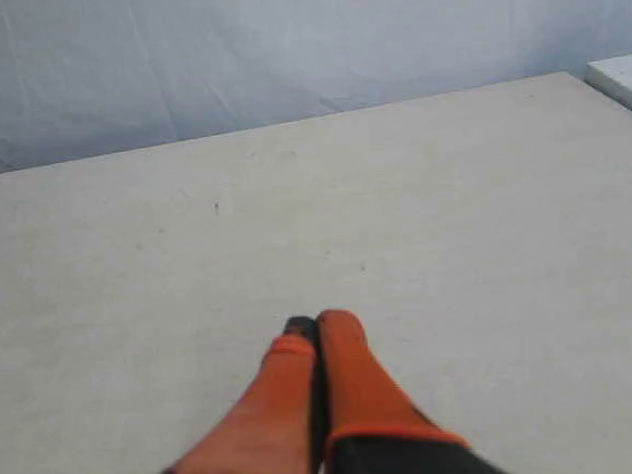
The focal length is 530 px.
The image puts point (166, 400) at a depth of 0.37 m.
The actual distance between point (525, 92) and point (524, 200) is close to 0.27 m.
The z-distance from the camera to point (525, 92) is 0.70 m.
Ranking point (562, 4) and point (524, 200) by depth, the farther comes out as point (562, 4).
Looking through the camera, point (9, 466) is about 0.34 m away.
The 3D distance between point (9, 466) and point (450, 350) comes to 0.29 m.
